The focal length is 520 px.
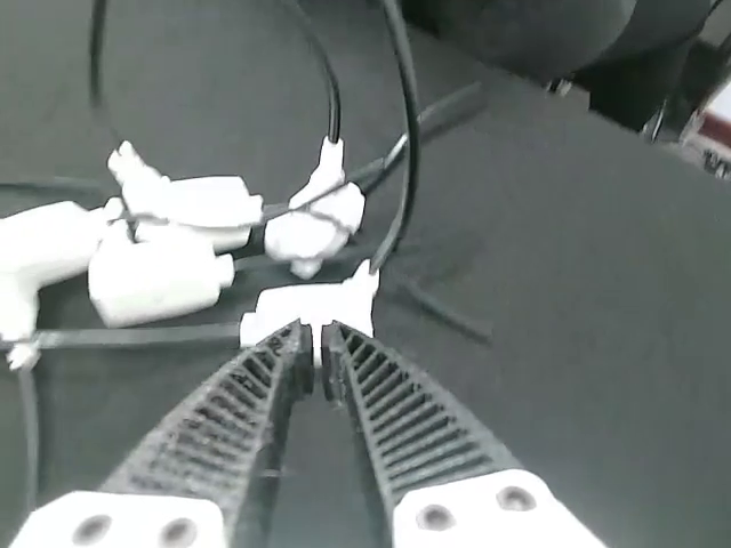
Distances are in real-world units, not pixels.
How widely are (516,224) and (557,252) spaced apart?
0.088ft

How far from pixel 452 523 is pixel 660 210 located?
0.983 ft

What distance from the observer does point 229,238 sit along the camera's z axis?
0.785 ft

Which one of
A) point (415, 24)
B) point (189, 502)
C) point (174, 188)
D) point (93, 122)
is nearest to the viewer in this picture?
point (189, 502)

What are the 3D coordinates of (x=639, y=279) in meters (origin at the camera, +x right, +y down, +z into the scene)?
(0.151, 0.007, 0.282)

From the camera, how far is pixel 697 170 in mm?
337

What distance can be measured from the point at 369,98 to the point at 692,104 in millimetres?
1215

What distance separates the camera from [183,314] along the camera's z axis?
9.37 inches

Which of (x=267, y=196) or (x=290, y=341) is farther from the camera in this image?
(x=267, y=196)

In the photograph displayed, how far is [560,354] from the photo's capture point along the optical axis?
0.251m

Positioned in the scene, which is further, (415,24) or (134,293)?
(415,24)

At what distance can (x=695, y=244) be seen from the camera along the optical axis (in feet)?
0.987

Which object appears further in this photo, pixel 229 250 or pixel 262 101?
pixel 262 101

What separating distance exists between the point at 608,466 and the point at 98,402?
0.710 feet

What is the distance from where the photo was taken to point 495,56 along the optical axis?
38.9 centimetres

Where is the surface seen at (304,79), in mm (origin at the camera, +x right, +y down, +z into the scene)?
(-36, -121, 337)

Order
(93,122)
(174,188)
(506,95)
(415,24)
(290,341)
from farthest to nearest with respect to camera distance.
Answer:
1. (415,24)
2. (506,95)
3. (93,122)
4. (174,188)
5. (290,341)

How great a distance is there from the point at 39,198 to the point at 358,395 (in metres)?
0.232

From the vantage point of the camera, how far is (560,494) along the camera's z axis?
21.6 centimetres

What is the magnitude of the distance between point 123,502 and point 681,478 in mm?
238

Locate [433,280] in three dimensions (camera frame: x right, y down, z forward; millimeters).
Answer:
(38, 7, 265)

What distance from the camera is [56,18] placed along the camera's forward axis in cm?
34.0

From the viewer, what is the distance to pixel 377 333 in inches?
9.65
